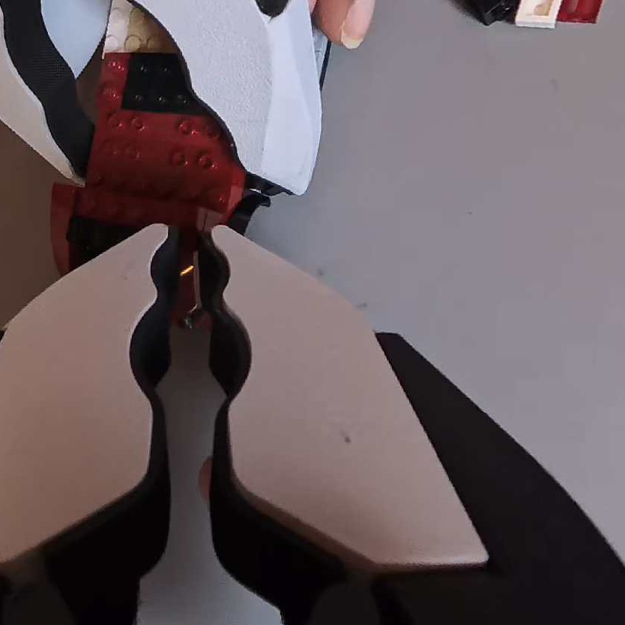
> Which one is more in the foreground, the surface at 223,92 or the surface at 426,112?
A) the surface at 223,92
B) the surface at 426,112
A
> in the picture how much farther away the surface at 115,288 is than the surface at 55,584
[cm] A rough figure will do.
4 centimeters.
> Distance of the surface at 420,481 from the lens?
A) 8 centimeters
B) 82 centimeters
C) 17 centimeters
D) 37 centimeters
A
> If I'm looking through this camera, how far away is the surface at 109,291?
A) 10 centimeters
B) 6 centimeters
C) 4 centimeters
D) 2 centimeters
A
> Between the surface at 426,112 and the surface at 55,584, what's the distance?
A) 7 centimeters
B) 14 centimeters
B
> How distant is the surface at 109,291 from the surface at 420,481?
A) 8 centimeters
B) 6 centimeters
B
